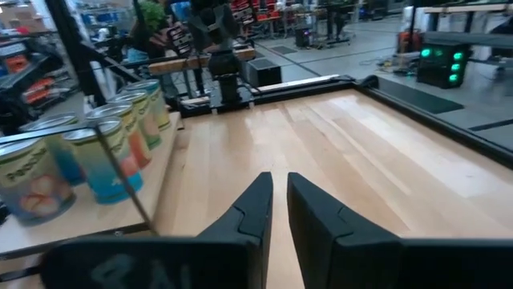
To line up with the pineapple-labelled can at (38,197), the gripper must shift left.
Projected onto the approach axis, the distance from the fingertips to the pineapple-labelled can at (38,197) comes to 180mm.
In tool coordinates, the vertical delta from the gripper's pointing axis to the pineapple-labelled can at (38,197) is 118mm down.
